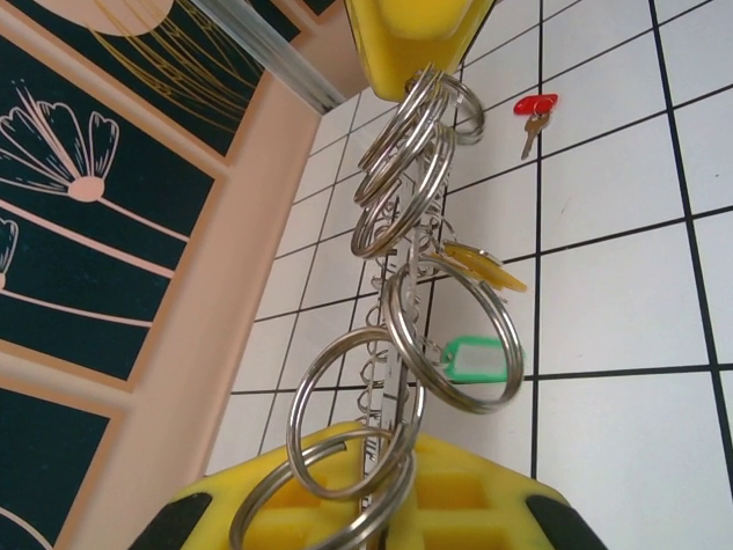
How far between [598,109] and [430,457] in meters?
0.399

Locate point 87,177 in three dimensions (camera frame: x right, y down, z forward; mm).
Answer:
(-338, -118, 548)

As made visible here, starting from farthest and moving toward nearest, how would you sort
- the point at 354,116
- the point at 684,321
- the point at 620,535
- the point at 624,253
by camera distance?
the point at 354,116
the point at 624,253
the point at 684,321
the point at 620,535

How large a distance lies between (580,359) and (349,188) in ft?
1.299

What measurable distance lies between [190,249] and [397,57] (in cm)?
56.1

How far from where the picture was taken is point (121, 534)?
496mm

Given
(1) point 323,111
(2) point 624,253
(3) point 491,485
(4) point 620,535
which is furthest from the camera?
(1) point 323,111

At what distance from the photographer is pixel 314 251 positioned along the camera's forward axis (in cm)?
59.9

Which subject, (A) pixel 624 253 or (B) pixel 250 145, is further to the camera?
(B) pixel 250 145

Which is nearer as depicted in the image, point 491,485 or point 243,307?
point 491,485

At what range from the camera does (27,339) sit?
47.3 cm

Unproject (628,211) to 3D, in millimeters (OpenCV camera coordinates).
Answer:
(185, -45, 323)

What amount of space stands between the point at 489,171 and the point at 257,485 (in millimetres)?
420

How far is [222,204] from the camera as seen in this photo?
674 mm

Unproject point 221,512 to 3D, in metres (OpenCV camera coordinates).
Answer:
(-0.019, 0.032, 0.060)

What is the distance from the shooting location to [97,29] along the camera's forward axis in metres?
0.594

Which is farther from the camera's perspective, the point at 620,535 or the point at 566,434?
the point at 566,434

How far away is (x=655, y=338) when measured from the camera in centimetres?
27.2

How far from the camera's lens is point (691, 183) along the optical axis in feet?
0.990

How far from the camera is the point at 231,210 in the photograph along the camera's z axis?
683 mm

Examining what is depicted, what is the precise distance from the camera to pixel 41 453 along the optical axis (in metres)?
0.462

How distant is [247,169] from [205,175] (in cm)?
7.6

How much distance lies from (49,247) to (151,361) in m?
0.173
